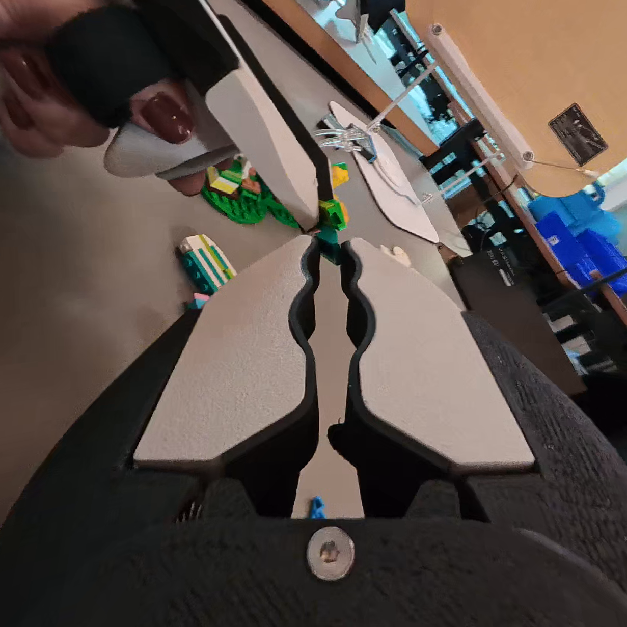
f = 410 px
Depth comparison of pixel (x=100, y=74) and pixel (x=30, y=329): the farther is pixel (x=30, y=329).
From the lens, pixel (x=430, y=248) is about 22.1 inches away.
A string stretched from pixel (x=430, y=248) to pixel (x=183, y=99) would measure 19.1 inches.
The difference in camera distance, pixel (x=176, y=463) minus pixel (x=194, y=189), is -4.2 inches.
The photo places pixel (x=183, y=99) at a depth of 4.8 inches.
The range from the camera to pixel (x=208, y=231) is 9.8 inches.
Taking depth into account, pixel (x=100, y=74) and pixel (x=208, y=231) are 5.5 inches apart.
